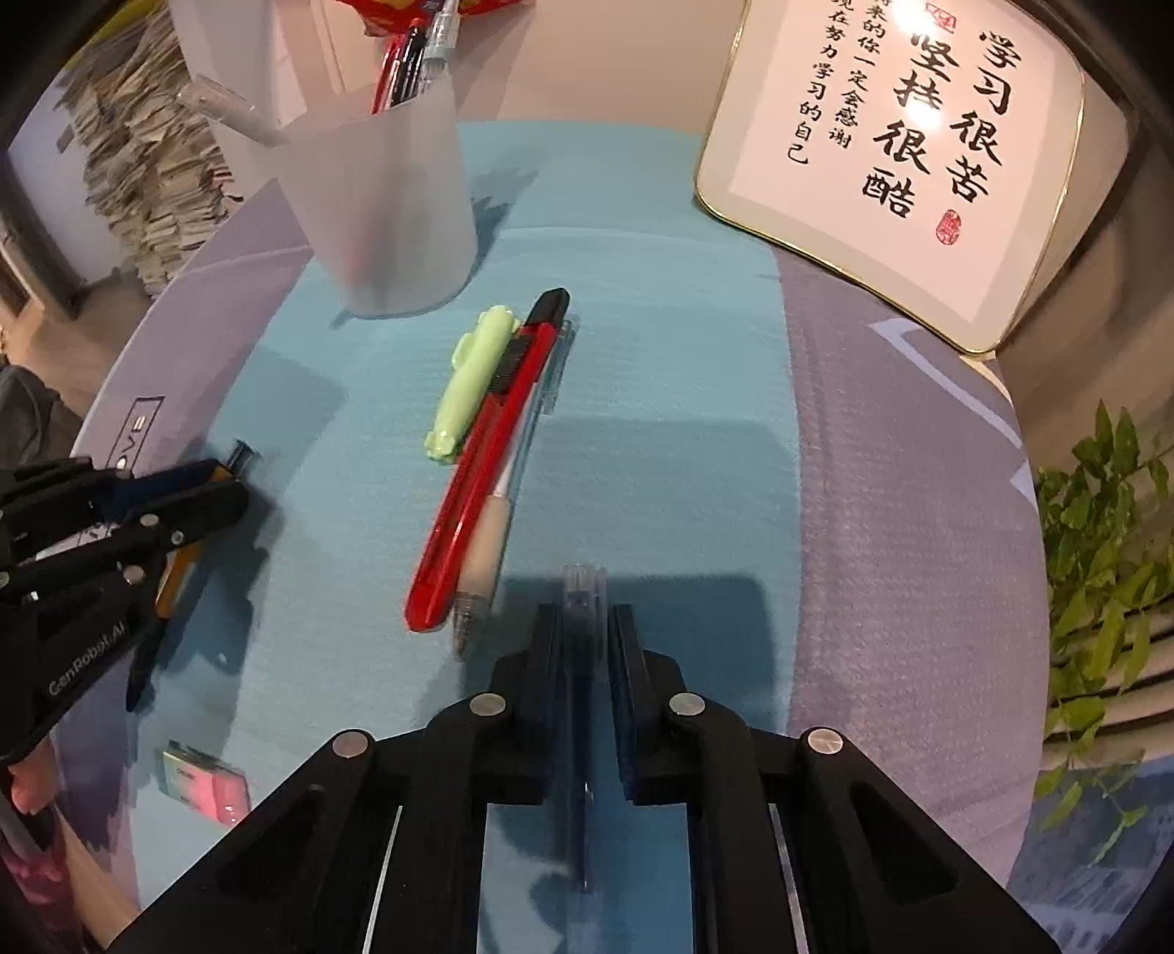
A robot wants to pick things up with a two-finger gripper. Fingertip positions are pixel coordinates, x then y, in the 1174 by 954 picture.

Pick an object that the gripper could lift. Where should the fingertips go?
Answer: [[477, 379], [566, 415]]

